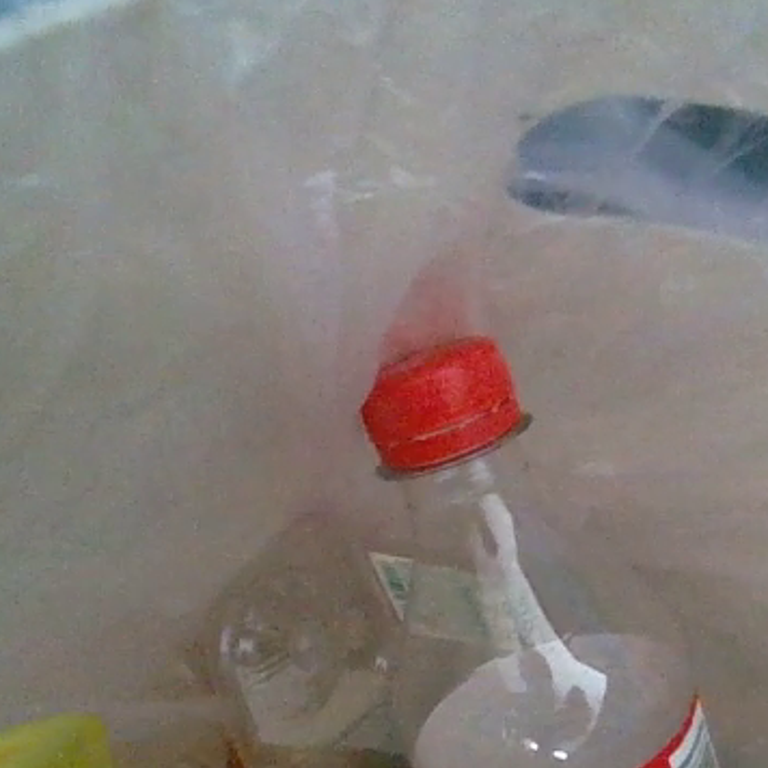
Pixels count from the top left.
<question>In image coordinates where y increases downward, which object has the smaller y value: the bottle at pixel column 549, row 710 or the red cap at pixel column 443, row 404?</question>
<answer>the red cap</answer>
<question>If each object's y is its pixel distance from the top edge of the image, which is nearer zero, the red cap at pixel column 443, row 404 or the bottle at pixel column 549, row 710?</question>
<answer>the red cap</answer>
